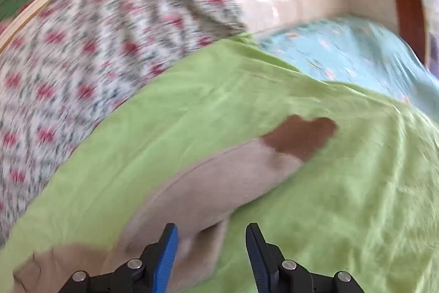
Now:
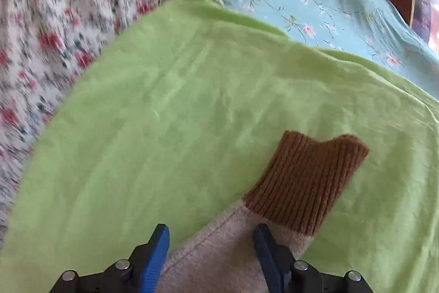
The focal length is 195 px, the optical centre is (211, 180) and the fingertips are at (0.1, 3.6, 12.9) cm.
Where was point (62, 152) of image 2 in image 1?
[127, 127]
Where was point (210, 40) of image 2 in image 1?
[248, 71]
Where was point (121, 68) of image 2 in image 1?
[184, 80]
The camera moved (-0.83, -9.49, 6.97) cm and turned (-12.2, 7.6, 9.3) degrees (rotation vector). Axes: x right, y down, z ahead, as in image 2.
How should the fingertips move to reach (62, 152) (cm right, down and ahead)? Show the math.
Same point in image 1: (127, 127)
Lens distortion: large, but it has little effect on this depth
With the camera's turn undone = (127, 127) rotated by (12.2, -7.6, -9.3) degrees = (73, 92)
Parallax in y = 92 - 152 = -60 px
Pixels from centre = 92 - 180 = -88 px
Depth = (focal length * move down - pixels from centre * move ahead) / parallax = (195 * (-9.49) - (-88) * 6.97) / (-60) = (-1850.55 - (-613.36)) / (-60) = -1237.19 / (-60) = 20.6 cm
Right of the camera ~ -20.5 cm
Down from the camera ~ -3.9 cm
From the fingertips = (right, down, depth) - fingertips = (-20.5, -3.9, 20.6) - (0.1, 3.6, 12.9) = (-20.6, -7.5, 7.7) cm
Between the fingers? no
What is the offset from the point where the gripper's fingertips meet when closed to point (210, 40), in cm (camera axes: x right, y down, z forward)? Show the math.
Same point in image 1: (248, 71)
Lens distortion: too large to triangulate
Estimated depth ~ 21.9 cm
Right of the camera ~ -0.1 cm
Down from the camera ~ -19.4 cm
From the fingertips = (right, down, depth) - fingertips = (-0.1, -19.4, 21.9) - (0.1, 3.6, 12.9) = (-0.2, -23.0, 9.0) cm
Between the fingers? no
